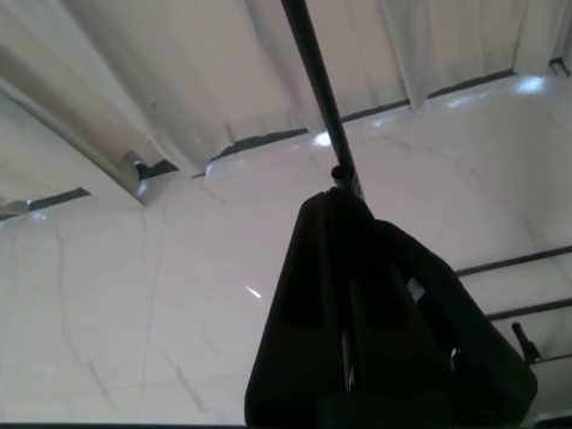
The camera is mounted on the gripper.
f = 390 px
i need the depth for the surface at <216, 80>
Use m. 1.405 m
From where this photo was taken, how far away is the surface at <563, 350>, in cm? 95.0 cm
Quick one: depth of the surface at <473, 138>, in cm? 133.5 cm
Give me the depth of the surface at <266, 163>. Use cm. 161.2 cm
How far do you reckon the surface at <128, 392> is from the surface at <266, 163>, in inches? 38.8 in
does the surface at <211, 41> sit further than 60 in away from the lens no
